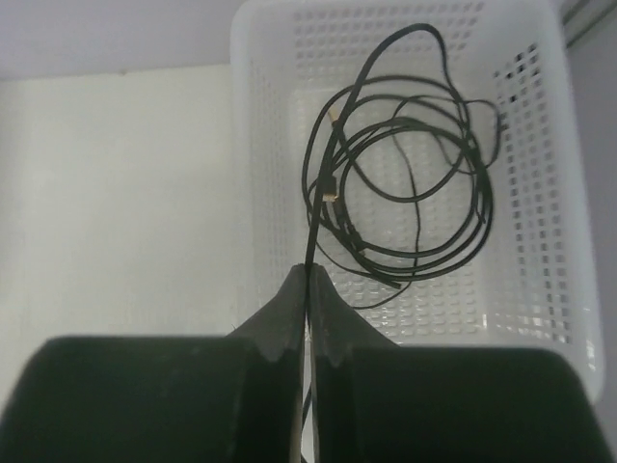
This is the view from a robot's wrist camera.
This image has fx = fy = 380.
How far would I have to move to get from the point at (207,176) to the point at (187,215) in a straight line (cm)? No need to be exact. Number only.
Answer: 5
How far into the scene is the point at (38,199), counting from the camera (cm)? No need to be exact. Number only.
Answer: 40
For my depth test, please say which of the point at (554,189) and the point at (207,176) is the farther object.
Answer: point at (207,176)
